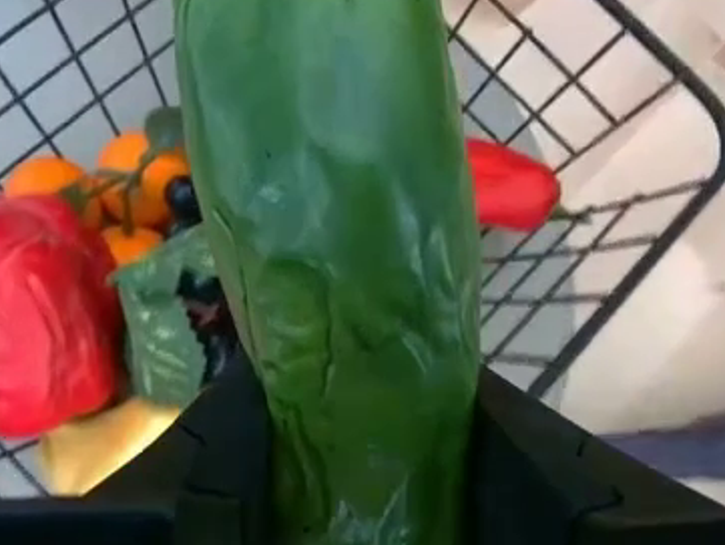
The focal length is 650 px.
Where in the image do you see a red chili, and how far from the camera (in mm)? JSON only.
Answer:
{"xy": [515, 188], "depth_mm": 294}

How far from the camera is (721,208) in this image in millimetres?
388

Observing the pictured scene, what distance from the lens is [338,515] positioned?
0.265 feet

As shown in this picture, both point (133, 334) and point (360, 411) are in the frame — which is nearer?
point (360, 411)

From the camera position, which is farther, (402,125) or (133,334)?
(133,334)

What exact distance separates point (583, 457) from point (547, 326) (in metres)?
0.280

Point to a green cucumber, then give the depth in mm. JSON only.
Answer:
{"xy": [324, 208], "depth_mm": 74}

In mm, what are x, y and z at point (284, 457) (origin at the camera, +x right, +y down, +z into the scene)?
(-8, 19, 68)

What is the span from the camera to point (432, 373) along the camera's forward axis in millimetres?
80

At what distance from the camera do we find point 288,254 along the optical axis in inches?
2.98

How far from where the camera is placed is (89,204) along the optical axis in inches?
10.38

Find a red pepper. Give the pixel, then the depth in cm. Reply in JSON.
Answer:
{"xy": [5, 316], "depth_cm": 20.0}

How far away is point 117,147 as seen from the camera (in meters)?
0.290

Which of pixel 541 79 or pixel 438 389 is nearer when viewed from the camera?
pixel 438 389

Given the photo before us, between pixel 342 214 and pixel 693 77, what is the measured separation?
8.36 inches

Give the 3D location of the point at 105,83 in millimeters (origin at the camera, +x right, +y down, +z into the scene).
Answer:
(-130, -95, 318)

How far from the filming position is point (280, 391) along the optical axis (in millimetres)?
79

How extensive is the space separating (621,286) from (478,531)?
0.529ft

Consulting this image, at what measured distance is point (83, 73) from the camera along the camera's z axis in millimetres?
290

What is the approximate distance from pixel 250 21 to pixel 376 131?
1.9cm
